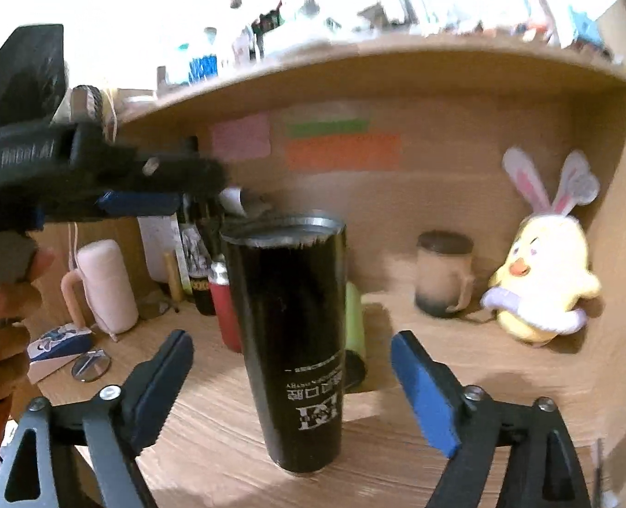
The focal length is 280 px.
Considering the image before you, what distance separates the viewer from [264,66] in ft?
0.83

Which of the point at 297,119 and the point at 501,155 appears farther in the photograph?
the point at 297,119

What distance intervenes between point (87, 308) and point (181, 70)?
462 millimetres

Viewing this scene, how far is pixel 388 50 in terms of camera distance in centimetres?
20.6

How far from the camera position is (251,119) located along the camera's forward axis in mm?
515

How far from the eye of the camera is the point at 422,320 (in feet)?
1.35

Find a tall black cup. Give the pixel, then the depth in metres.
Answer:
(296, 346), 0.135 metres

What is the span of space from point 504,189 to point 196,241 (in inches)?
19.70

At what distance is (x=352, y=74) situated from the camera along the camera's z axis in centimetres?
28.9

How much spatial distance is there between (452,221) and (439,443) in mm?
437

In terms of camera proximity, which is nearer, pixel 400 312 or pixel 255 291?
pixel 255 291

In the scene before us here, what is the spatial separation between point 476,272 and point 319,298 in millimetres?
424

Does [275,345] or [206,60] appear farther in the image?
[206,60]

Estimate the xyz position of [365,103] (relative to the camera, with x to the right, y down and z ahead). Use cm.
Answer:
(9.2, -25.2, 42.6)

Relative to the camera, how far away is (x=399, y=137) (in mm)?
427

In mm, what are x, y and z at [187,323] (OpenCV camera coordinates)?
(-209, 117, 434)

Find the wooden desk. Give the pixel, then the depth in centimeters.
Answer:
(227, 484), 17.7 centimeters

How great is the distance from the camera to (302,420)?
0.502 ft

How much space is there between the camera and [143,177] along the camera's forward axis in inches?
3.69
